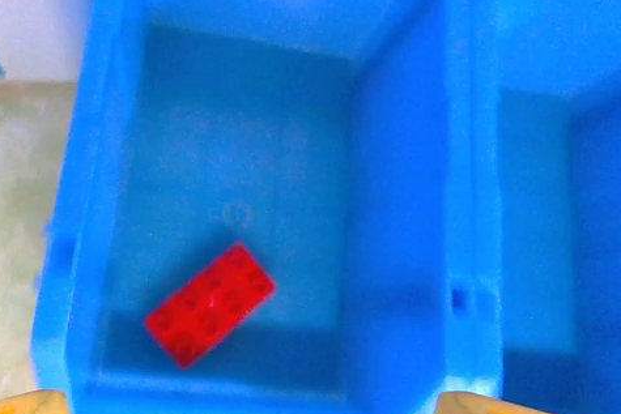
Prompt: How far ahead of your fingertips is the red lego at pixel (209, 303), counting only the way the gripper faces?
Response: 5.5 inches

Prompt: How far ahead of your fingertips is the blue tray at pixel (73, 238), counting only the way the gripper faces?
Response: 3.0 inches

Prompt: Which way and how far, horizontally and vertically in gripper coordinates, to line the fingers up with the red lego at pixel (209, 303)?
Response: Left by 0.8 inches, down by 3.6 inches

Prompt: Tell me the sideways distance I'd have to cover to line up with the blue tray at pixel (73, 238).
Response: Left by 2.3 inches

